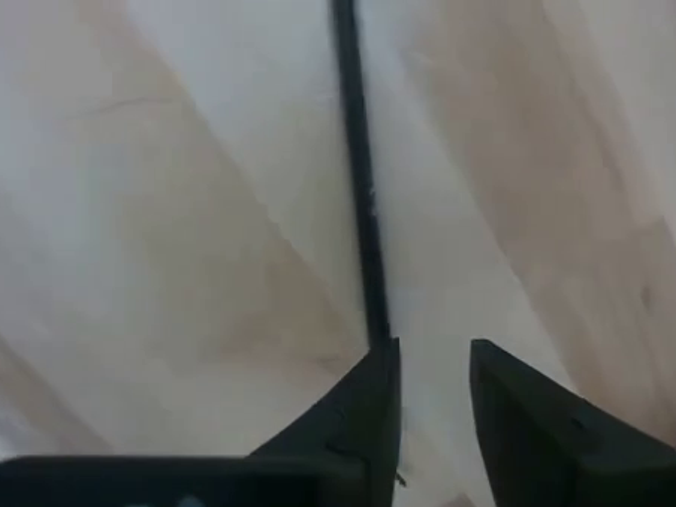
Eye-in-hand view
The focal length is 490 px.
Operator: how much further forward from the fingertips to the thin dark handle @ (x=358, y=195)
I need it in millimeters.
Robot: The thin dark handle @ (x=358, y=195) is 19 mm ahead.
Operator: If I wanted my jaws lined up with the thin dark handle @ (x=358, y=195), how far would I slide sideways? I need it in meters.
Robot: Just about 0.018 m left.
